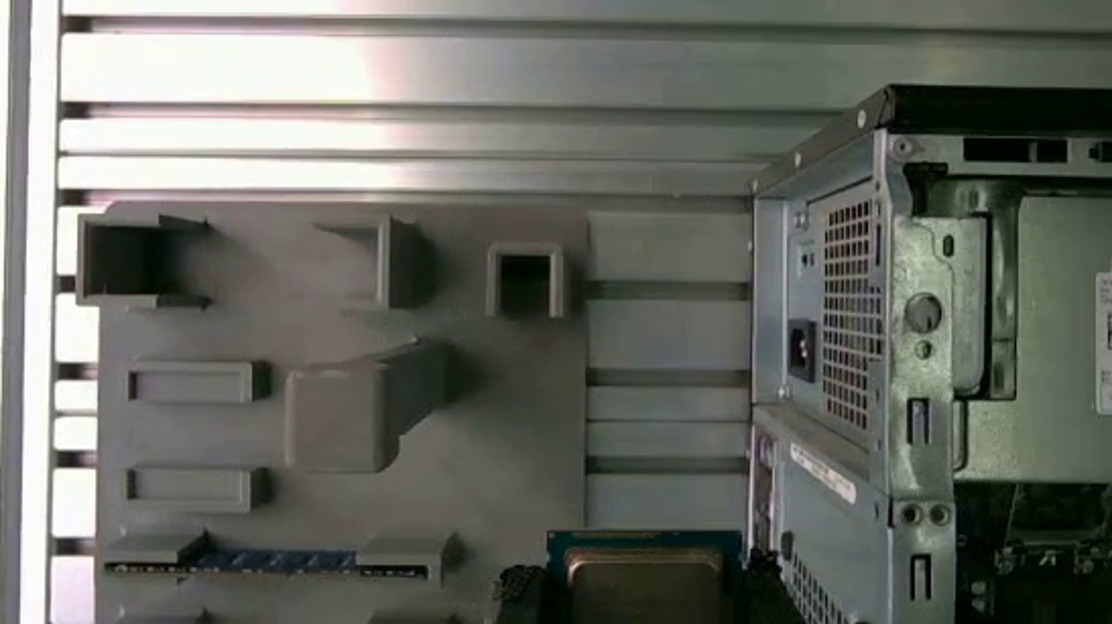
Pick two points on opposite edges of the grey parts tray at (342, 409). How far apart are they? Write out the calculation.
True size ≈ 21.6 cm
Edge pixels: (100, 434), (582, 434)
Size in the image = 582 - 100 = 482 px
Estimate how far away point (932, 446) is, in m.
0.197
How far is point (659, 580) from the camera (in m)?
0.149
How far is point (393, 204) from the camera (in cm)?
36.5
